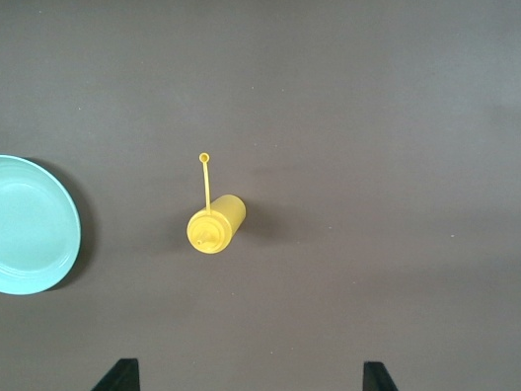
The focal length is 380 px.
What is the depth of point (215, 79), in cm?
50.1
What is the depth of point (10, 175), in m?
0.528
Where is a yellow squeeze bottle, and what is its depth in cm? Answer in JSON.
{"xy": [212, 228], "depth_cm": 38.9}
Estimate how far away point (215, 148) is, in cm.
51.9
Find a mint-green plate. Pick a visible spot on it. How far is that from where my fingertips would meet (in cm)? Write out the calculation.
Where the fingertips would meet: at (254, 369), depth ≈ 16.4 cm
Mint-green plate: at (19, 214), depth ≈ 54.3 cm
Ahead = object depth - fingertip depth = 54.3 - 16.4 = 37.9 cm
Right of the fingertips ≈ -36.3 cm
Down from the fingertips ≈ -8.3 cm
Total distance = √(ahead² + right² + down²) = √(37.9² + (-36.3)² + (-8.3)²) = 53.1 cm
